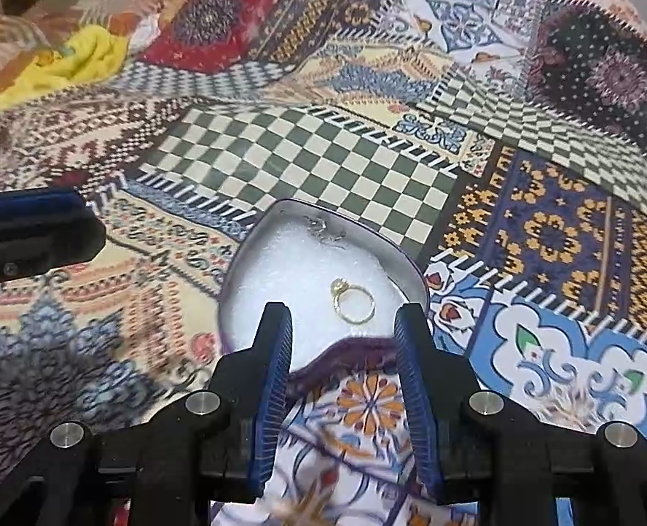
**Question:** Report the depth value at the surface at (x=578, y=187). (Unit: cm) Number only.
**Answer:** 29.7

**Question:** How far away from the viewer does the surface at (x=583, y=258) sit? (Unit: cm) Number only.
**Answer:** 26.2

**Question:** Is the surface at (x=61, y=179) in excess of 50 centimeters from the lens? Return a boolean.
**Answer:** false

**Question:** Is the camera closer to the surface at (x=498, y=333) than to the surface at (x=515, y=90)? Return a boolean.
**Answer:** true

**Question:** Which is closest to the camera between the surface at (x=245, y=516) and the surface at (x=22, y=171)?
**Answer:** surface at (x=245, y=516)

